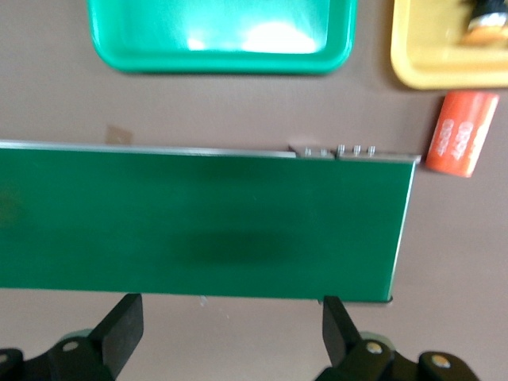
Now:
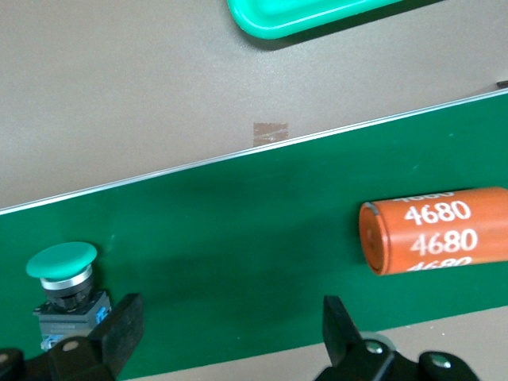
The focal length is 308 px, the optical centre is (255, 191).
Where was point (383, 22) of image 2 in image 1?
[214, 79]
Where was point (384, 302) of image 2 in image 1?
[148, 277]
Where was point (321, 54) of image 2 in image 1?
[165, 89]
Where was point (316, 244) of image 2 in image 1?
[104, 225]
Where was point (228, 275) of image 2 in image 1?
[38, 231]
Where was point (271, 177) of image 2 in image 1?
[77, 170]
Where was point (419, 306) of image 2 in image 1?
[172, 286]
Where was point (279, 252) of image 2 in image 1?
[77, 224]
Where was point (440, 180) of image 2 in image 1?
[195, 204]
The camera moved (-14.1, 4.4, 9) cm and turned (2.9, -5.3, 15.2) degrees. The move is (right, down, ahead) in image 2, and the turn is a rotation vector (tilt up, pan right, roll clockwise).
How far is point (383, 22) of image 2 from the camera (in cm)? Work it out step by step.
Same point in image 1: (214, 79)
Lens distortion: small
Without the rotation = (214, 79) rotated by (-2.9, 5.3, -15.2) degrees = (218, 108)
Shift in x = 218 − 383 = -165 px
Pixels from centre = 218 − 255 = -37 px
Depth = (focal length × move right − pixels from centre × move ahead) ÷ shift = (308 × (-14.1) − (-37) × 9) ÷ (-165) = (-4342.8 − (-333)) ÷ (-165) = -4009.8 ÷ (-165) = 24.3 cm
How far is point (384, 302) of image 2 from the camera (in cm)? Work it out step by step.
Same point in image 1: (148, 277)
Lens distortion: small
Without the rotation = (148, 277) rotated by (-2.9, 5.3, -15.2) degrees = (205, 313)
Shift in x = 205 − 384 = -179 px
Pixels from centre = 205 − 255 = -50 px
Depth = (focal length × move right − pixels from centre × move ahead) ÷ shift = (308 × (-14.1) − (-50) × 9) ÷ (-179) = (-4342.8 − (-450)) ÷ (-179) = -3892.8 ÷ (-179) = 21.7 cm
